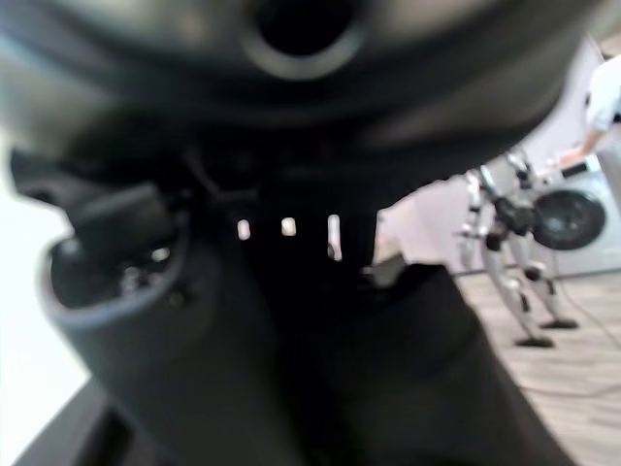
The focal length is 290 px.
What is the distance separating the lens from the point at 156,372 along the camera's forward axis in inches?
2.29

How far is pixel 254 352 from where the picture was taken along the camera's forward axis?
68mm

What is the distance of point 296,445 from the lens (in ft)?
0.244

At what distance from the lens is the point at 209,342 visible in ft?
0.199

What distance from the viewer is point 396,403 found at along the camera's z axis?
6.9cm

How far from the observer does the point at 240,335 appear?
0.066 meters

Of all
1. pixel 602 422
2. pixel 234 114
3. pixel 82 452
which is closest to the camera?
pixel 234 114

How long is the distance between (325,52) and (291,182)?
0.077 ft

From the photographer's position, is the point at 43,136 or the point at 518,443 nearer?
the point at 43,136

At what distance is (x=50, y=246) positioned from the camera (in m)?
0.063

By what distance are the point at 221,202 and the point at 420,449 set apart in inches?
2.96

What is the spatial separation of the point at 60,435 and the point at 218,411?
0.167 feet

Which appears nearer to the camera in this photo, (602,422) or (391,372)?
(391,372)

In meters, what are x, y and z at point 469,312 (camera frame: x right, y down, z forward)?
(0.045, 0.020, 0.083)

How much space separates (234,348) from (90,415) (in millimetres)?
47

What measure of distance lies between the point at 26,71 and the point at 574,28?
8.9cm

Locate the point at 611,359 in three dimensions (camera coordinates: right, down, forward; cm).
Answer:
(104.3, 40.3, 99.6)

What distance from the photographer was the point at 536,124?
62 mm

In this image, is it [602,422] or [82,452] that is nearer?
[82,452]

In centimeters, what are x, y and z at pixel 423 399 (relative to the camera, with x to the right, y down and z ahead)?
(2.7, 3.7, 6.9)

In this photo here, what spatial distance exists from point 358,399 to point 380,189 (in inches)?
1.93

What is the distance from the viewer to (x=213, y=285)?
6.2 cm

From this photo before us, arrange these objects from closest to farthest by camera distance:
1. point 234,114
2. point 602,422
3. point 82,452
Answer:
1. point 234,114
2. point 82,452
3. point 602,422
